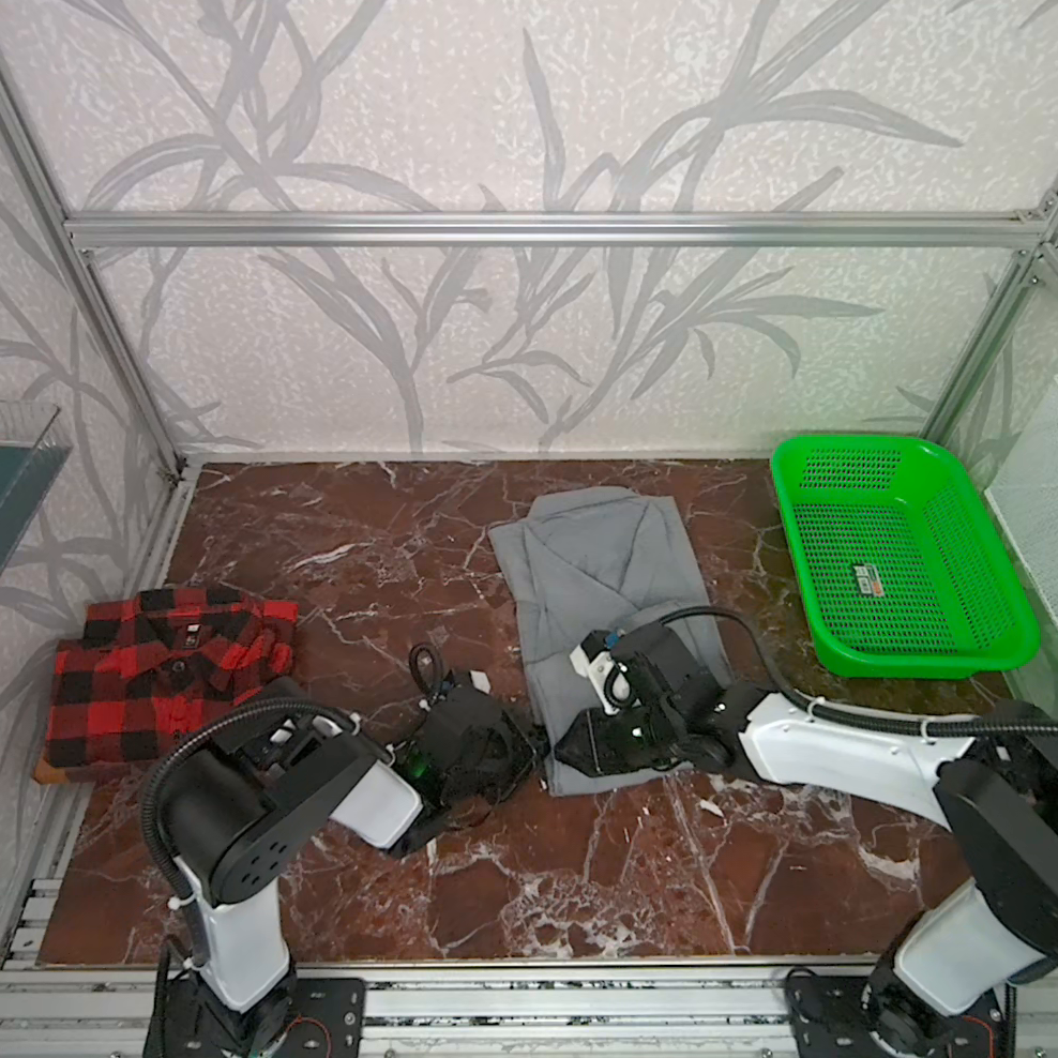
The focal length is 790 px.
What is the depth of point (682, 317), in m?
1.105
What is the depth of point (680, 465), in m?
1.263
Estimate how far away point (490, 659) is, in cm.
101.8
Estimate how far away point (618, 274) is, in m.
1.053
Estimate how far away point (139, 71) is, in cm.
84.9
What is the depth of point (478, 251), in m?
1.019
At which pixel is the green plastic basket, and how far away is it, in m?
(906, 569), 1.111 m
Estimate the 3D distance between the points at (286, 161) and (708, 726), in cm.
78.3
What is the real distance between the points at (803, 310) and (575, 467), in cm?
39.6
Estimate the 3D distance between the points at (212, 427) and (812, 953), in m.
1.074
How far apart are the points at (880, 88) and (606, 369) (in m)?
0.475
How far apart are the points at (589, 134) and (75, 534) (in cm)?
82.0
